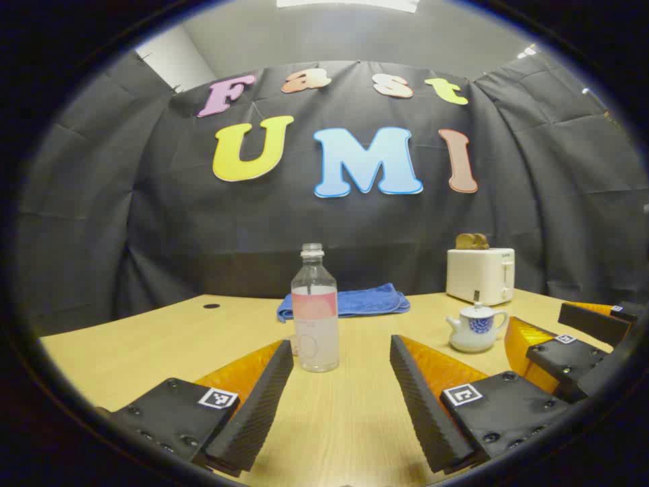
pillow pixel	Not in view.
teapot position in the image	[476, 328]
